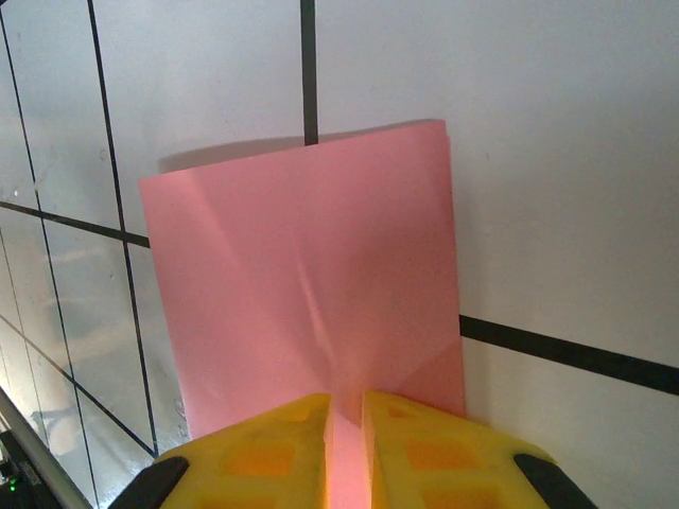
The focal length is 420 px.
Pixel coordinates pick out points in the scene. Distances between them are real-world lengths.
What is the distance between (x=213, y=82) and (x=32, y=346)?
0.29 meters

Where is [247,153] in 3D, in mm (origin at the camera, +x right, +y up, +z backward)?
(-22, 26, -103)

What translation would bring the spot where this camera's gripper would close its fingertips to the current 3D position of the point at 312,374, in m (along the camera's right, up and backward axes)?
(-0.009, 0.006, -0.009)

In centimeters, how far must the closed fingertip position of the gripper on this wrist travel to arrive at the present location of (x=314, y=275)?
3.2

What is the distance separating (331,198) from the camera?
0.09m

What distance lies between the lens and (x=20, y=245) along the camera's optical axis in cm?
26.1

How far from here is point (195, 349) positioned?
0.13m

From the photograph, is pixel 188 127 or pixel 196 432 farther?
pixel 196 432

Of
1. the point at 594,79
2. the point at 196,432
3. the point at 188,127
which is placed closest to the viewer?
the point at 594,79

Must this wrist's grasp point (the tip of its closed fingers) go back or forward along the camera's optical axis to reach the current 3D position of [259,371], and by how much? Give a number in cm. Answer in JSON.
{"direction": "forward", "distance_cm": 2.2}

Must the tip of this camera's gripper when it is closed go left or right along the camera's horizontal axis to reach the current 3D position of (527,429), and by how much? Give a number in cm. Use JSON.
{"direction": "right", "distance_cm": 3.0}

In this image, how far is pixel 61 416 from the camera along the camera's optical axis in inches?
11.27

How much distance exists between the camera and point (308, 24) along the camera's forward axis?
3.27 inches

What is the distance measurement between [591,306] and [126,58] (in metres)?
0.14

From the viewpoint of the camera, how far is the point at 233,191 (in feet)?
0.35

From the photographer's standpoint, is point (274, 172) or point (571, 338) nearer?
point (571, 338)

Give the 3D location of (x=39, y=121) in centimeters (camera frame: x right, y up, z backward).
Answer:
(-14.0, 6.4, -19.4)

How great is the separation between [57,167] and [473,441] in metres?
0.21

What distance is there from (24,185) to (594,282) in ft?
0.90

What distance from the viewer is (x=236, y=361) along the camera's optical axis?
0.397 ft

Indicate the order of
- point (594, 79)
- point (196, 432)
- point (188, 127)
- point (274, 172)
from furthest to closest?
1. point (196, 432)
2. point (188, 127)
3. point (274, 172)
4. point (594, 79)

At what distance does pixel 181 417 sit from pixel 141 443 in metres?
0.05

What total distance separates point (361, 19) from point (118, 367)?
0.18m

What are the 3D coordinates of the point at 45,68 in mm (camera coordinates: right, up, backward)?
(-125, 81, -176)

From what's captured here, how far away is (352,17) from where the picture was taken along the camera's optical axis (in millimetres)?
76

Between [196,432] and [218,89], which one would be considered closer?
[218,89]

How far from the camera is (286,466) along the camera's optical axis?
0.208ft
